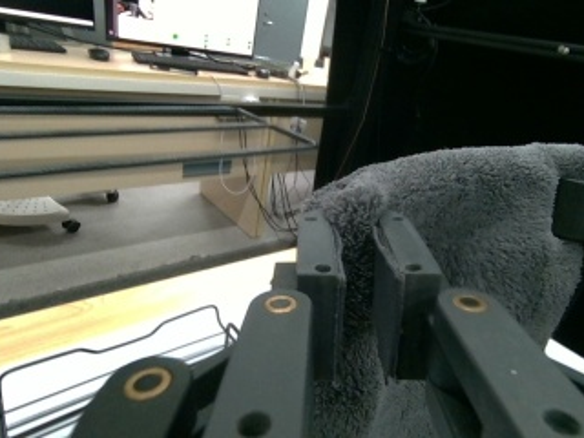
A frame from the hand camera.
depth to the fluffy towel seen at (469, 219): 14.0 cm.
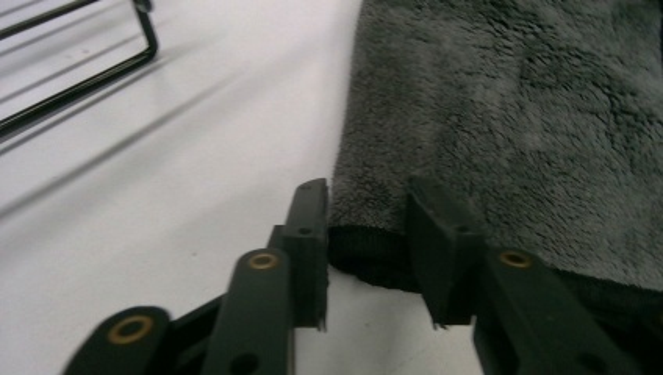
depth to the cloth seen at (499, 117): 13.0 cm.
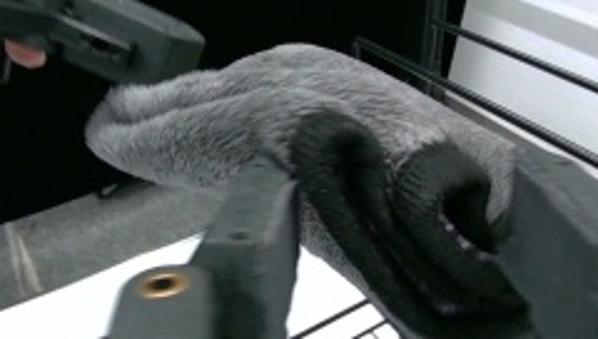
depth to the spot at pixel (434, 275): 13.1 cm.
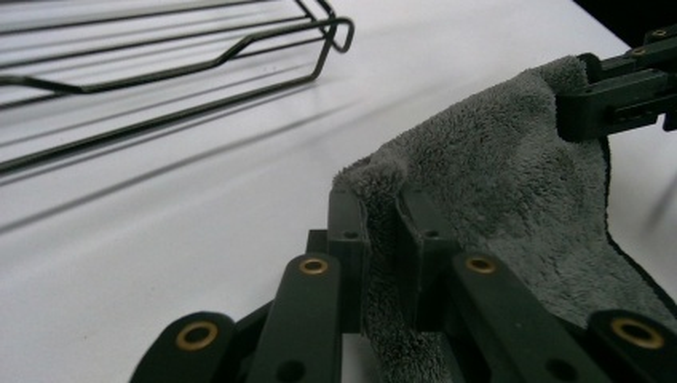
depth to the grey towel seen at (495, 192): 14.8 cm.
